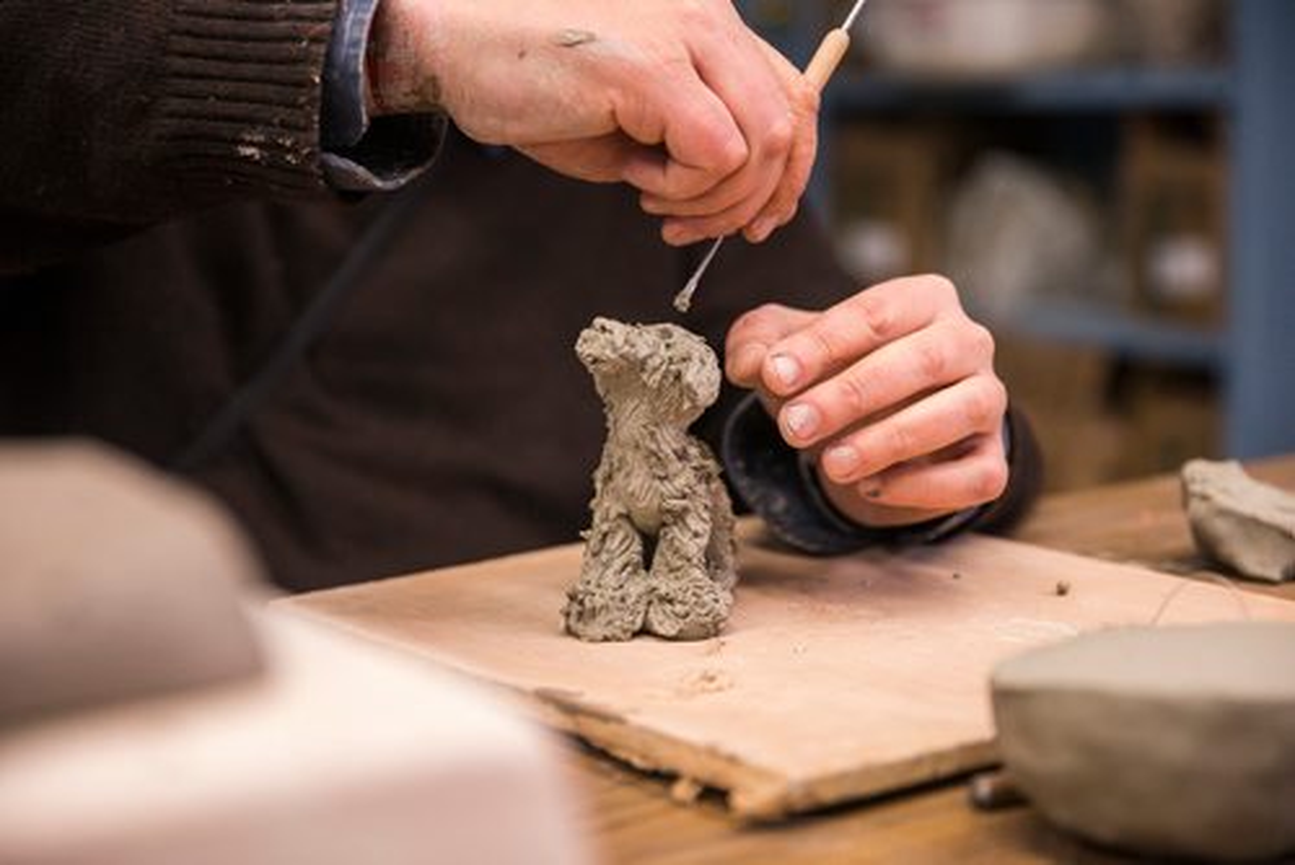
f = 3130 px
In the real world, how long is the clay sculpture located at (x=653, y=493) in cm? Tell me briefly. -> I make the clay sculpture located at (x=653, y=493) about 13 cm.
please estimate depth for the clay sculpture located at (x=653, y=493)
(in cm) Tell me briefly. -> Maybe 136 cm.
